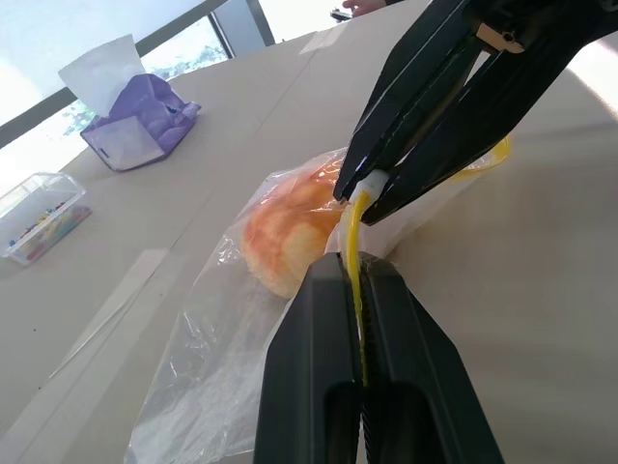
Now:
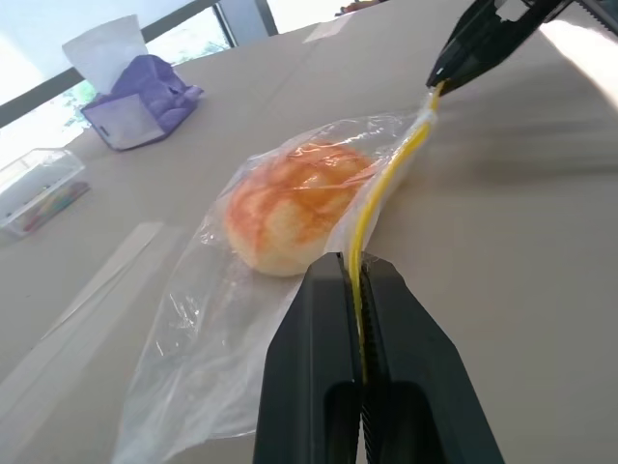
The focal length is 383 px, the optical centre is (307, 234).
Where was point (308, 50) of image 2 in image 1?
[305, 62]
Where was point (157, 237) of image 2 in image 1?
[163, 265]
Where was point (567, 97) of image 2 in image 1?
[571, 111]
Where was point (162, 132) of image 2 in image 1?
[162, 152]
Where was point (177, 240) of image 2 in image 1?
[183, 268]
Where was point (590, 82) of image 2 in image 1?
[594, 95]
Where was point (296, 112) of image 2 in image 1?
[297, 129]
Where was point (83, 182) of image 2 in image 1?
[85, 206]
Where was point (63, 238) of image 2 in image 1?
[67, 265]
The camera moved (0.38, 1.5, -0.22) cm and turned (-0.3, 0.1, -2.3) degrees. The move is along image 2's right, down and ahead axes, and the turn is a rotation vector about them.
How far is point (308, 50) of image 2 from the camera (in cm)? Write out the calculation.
Same point in image 1: (305, 62)
Lens distortion: small
Corrected for the turn = (305, 62) rotated by (0.3, -0.1, 2.3) degrees = (311, 60)
Parallax in y = 60 - 50 = 10 px
Pixels from centre = 60 - 234 = -174 px
Depth = (focal length * move down - pixels from centre * move ahead) / parallax = (383 * 1.5 - (-174) * (-0.22)) / 10 = (574.5 - 38.28) / 10 = 536.22 / 10 = 53.6 cm
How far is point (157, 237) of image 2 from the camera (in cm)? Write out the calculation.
Same point in image 1: (163, 265)
Lens distortion: small
Corrected for the turn = (163, 265) rotated by (0.3, -0.1, 2.3) degrees = (161, 257)
Parallax in y = 257 - 237 = 20 px
Pixels from centre = 257 - 234 = 23 px
Depth = (focal length * move down - pixels from centre * move ahead) / parallax = (383 * 1.5 - 23 * (-0.22)) / 20 = (574.5 - (-5.06)) / 20 = 579.56 / 20 = 29.0 cm
